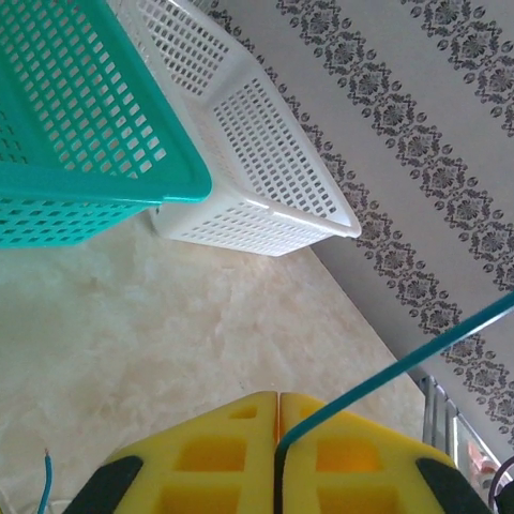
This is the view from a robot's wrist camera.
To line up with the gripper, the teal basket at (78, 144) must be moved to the right in this image.
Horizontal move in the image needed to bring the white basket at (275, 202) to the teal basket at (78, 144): left.
